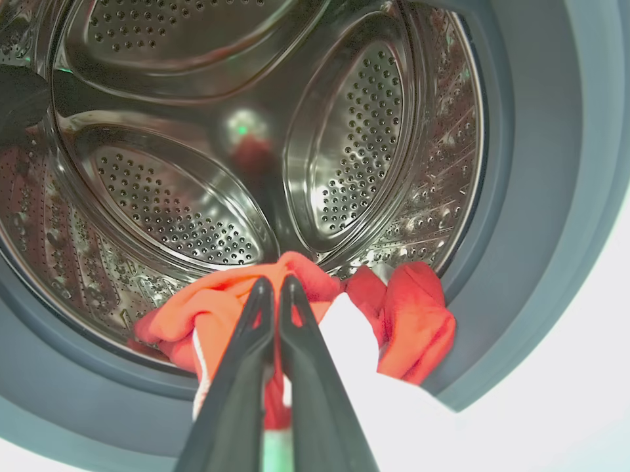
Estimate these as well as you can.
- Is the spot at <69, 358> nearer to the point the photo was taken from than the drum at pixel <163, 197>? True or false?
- True
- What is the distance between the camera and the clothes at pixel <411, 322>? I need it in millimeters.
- The depth is 200 millimeters.
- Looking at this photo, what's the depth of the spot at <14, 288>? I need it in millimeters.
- About 176 millimeters.
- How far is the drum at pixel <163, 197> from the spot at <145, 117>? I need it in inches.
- Approximately 4.7 inches.
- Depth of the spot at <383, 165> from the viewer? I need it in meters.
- Depth: 0.473 meters.
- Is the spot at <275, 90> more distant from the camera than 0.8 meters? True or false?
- False
